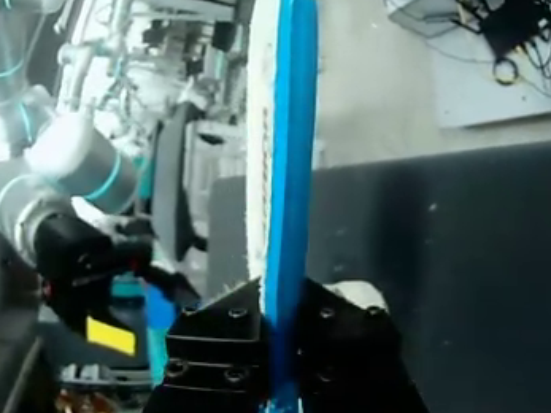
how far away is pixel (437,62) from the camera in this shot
Somewhere near 947 mm.
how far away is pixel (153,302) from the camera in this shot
Somewhere near 1541 mm.
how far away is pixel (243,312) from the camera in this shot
Somewhere near 95 mm.
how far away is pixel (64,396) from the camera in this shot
Somewhere near 3071 mm.
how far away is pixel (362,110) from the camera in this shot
Somewhere near 1435 mm.
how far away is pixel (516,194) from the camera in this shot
Somewhere near 184 mm.
